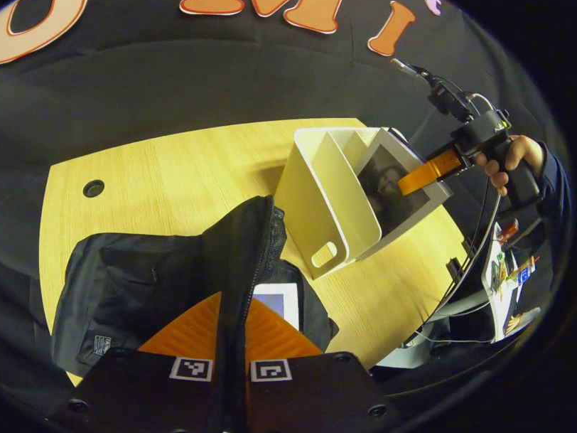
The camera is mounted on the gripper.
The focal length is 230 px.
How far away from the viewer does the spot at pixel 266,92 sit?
Approx. 53.5 centimeters
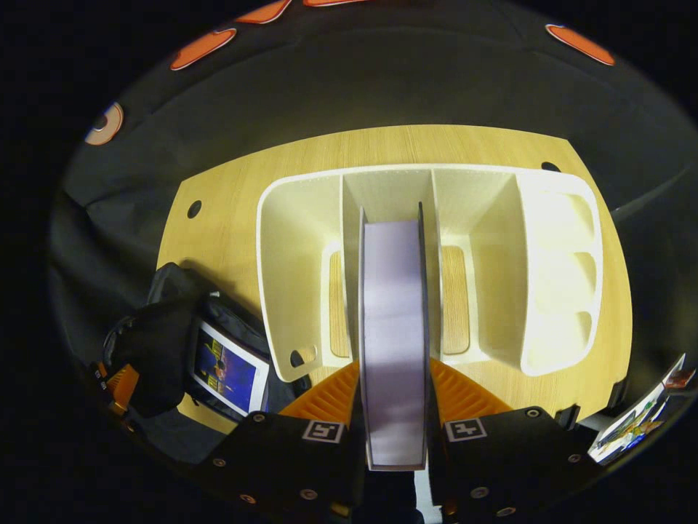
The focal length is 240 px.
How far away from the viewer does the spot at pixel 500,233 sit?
Approx. 21.6 centimeters
